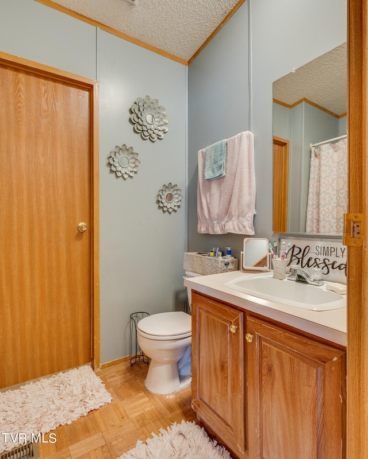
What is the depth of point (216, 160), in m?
1.691
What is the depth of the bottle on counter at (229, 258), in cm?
158.6
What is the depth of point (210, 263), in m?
1.706
